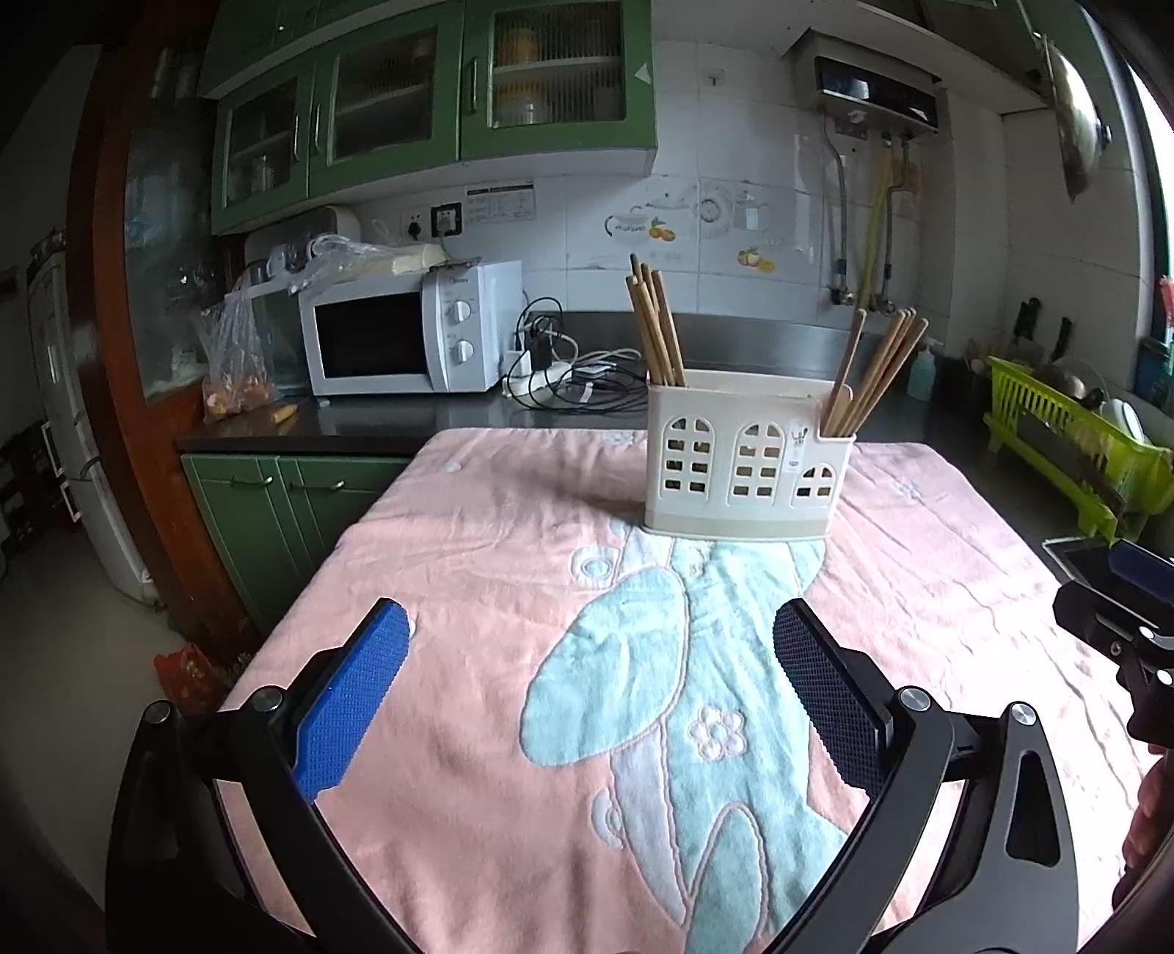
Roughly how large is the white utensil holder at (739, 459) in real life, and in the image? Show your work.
Real size ≈ 15.6 cm
Edge pixels: (746, 540), (753, 374)
Size in pixels = sqrt((753 - 746)^2 + (540 - 374)^2) = 166 px
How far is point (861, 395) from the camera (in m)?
0.321
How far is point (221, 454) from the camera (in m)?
0.749
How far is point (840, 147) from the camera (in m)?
0.809
